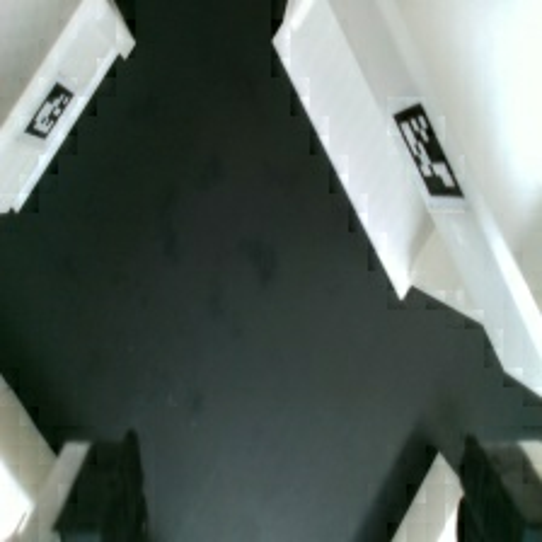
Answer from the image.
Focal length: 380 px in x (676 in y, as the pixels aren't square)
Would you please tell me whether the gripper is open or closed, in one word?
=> Open
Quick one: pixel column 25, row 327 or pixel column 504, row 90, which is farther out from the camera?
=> Pixel column 25, row 327, by depth.
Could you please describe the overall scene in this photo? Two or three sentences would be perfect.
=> The photo looks onto a dark, mostly empty surface with white, straight-edged pieces around its edges. Black-and-white patterned markers are attached to the white pieces near the top. Dark, blurry gripper fingers can be seen near the bottom corners.
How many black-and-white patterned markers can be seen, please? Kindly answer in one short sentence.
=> There are two black-and-white patterned markers.
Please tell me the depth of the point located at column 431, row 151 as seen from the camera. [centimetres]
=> The camera is 11.1cm from the point located at column 431, row 151.
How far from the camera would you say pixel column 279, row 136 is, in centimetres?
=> Looks like 22.0cm.
